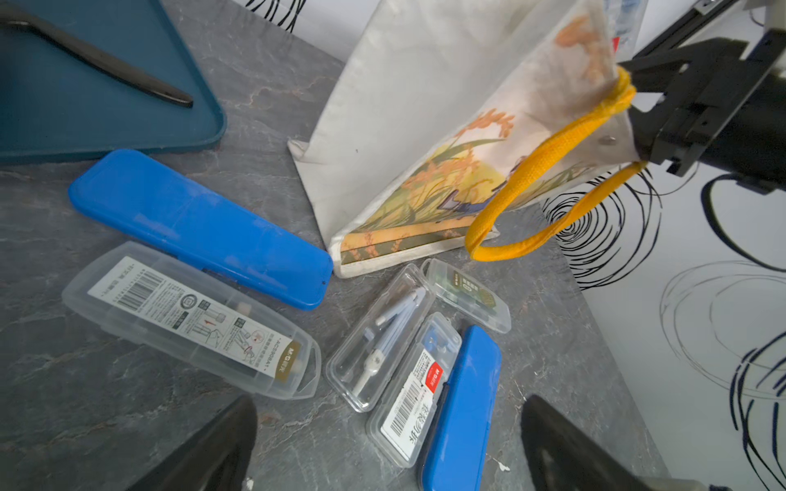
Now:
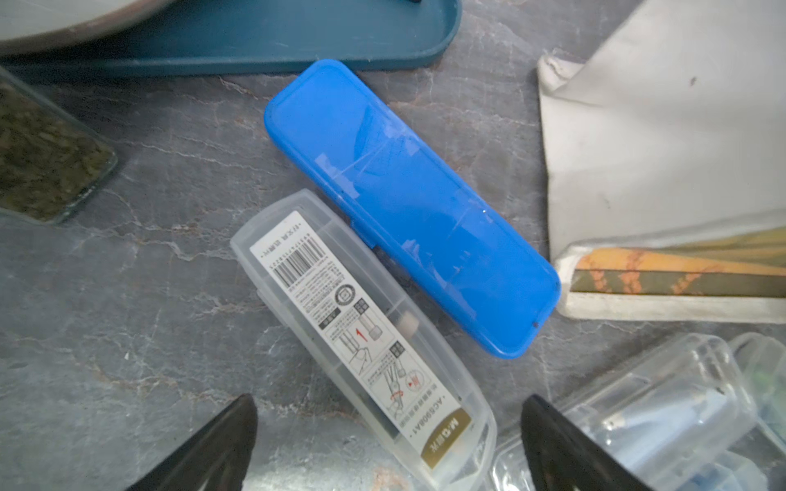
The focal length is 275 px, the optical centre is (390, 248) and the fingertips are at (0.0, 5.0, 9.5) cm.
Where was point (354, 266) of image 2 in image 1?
[191, 281]
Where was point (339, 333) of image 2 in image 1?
[192, 327]
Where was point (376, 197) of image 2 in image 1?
[194, 235]
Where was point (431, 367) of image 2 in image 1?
[266, 325]
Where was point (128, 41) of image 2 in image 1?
out of view
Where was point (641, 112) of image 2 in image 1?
[344, 165]
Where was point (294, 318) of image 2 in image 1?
[147, 330]
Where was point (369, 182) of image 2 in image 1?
[186, 227]
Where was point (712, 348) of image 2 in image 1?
[411, 268]
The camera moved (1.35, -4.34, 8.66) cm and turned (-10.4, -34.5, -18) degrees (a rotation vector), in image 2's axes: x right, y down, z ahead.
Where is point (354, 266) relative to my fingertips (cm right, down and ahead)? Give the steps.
Match in image 1: (191, 281)
Lens distortion: small
Corrected for the turn = (191, 281) rotated by (10.4, 34.5, 18) degrees = (388, 201)
Shift in y = 201 - 266 = -65 px
Pixels from centre = 201 - 248 = -47 px
Depth = (focal length * move down - pixels from centre * move ahead) / shift = (275 * (-4.34) - (-47) * 8.66) / (-65) = (-1193.5 - (-407.02)) / (-65) = -786.48 / (-65) = 12.1 cm
Right of the camera = (x - centre x) * depth / focal length = (354 - 390) * 12.1 / 275 = -1.6 cm
Down from the camera = (y - centre y) * depth / focal length = (266 - 248) * 12.1 / 275 = 0.8 cm
From the fingertips = (right, down, depth) - fingertips = (-1.6, 0.8, 12.1) - (0.0, 5.0, 9.5) = (-1.6, -4.2, 2.6) cm
Between the fingers? no
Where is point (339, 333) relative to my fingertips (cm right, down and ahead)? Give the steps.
Match in image 1: (192, 327)
Lens distortion: small
Corrected for the turn = (192, 327) rotated by (10.4, 34.5, 18) degrees = (380, 237)
Shift in y = 237 - 333 = -96 px
Pixels from centre = 237 - 248 = -11 px
Depth = (focal length * move down - pixels from centre * move ahead) / shift = (275 * (-4.34) - (-11) * 8.66) / (-96) = (-1193.5 - (-95.26)) / (-96) = -1098.24 / (-96) = 11.4 cm
Right of the camera ≈ -2.1 cm
Down from the camera ≈ 3.3 cm
From the fingertips = (right, down, depth) - fingertips = (-2.1, 3.3, 11.4) - (0.0, 5.0, 9.5) = (-2.1, -1.7, 1.9) cm
Between the fingers? no
